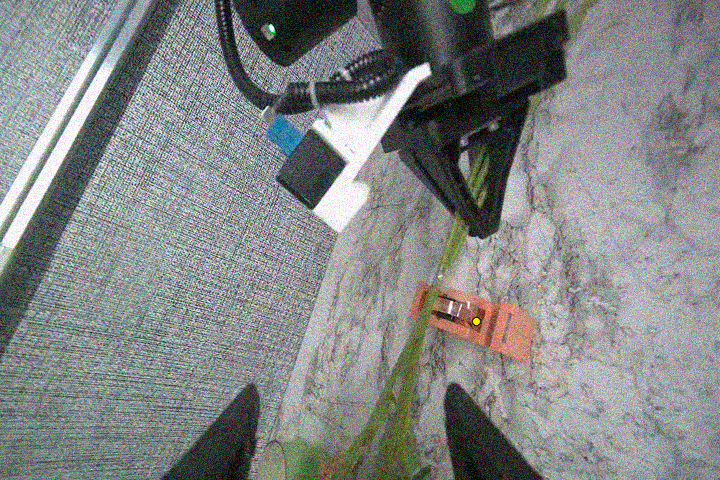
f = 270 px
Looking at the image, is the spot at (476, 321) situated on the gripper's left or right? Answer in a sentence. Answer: The answer is right.
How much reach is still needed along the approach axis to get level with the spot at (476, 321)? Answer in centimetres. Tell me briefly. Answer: 14.0 centimeters forward.
